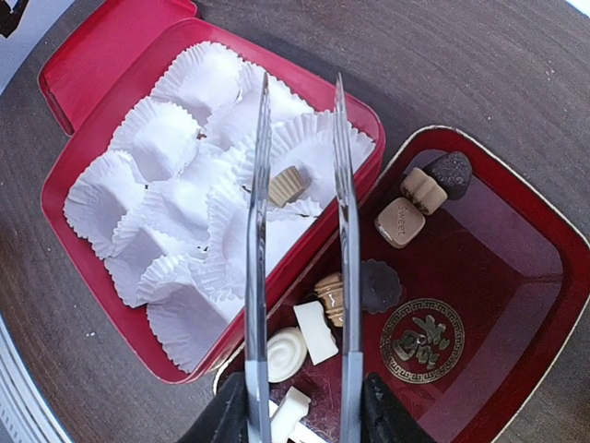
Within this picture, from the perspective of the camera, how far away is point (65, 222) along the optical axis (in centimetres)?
19.3

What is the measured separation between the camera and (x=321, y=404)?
17.7 centimetres

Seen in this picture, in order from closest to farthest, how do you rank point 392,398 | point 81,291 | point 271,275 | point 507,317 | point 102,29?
1. point 392,398
2. point 271,275
3. point 507,317
4. point 81,291
5. point 102,29

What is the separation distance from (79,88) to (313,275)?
1.075 ft

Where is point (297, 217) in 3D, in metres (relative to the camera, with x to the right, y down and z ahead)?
(-0.001, -0.001, 0.178)

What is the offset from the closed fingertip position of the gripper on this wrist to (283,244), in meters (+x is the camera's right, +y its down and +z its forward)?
(-0.011, -0.041, 0.085)

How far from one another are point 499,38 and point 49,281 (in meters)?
0.479

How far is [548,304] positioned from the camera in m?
0.163

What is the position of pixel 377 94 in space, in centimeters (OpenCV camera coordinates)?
(5.8, -9.2, 21.4)

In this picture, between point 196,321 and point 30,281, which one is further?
point 30,281

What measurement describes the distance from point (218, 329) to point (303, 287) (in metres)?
0.063

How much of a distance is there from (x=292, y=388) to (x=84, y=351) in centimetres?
18.9

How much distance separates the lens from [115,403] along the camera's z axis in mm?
199

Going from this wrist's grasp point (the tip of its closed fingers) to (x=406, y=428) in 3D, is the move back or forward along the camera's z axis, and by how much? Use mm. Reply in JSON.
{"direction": "back", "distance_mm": 34}

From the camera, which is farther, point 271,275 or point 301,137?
point 301,137

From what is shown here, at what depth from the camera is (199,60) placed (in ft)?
0.733

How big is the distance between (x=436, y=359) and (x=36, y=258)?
0.368m

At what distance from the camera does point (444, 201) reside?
0.190 meters

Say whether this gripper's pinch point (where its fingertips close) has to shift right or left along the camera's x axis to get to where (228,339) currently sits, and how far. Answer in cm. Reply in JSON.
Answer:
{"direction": "left", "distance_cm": 3.7}

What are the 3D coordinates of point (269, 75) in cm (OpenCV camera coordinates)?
(-2.0, -9.8, 19.7)

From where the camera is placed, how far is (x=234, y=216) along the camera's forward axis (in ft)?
0.645

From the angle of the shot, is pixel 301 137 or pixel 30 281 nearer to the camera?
pixel 301 137

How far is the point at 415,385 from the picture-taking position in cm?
17.0

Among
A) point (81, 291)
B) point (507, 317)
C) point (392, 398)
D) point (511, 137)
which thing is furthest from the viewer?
point (81, 291)

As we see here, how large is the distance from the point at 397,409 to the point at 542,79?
0.281 meters

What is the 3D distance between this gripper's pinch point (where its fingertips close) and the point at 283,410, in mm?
90

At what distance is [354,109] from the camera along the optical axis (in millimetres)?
161
